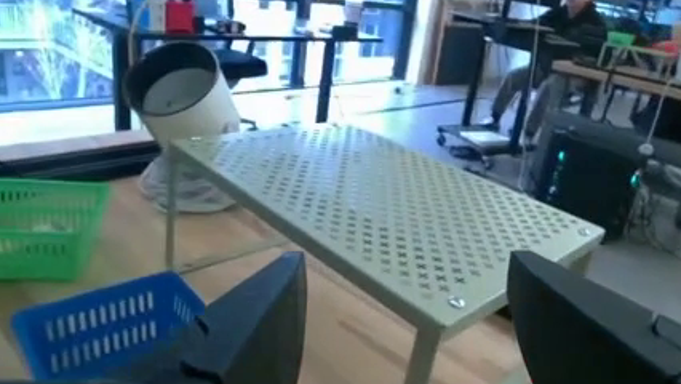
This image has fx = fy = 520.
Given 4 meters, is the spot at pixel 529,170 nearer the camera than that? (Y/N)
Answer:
Y.
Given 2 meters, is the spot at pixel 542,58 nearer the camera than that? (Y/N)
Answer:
N.
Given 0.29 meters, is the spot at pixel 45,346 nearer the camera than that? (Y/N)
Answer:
N.
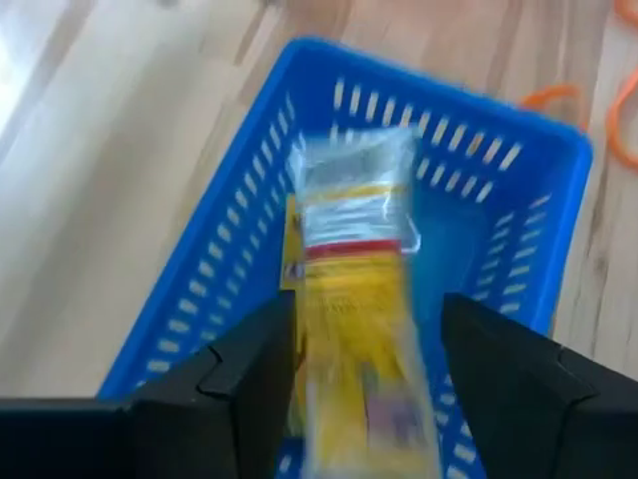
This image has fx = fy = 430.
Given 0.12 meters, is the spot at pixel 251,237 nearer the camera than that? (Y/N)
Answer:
N.
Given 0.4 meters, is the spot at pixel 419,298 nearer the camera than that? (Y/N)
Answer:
Y.
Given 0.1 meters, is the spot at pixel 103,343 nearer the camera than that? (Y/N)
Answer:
N.
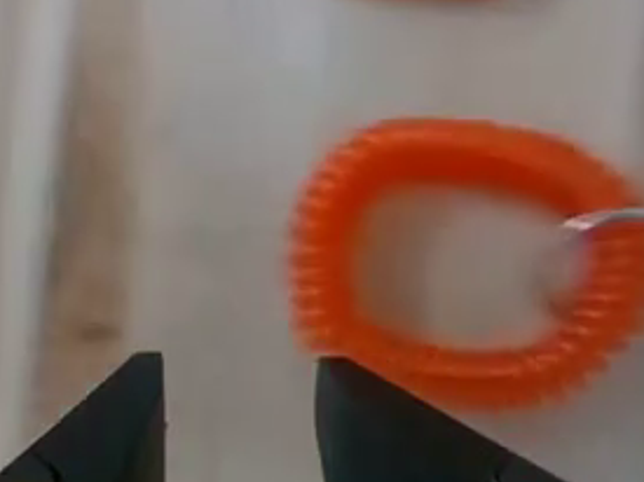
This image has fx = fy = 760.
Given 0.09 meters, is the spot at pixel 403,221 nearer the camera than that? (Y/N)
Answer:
N.
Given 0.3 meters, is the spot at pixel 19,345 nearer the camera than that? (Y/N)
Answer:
Y.
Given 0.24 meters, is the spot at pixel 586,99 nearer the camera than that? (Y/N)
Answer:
Y.
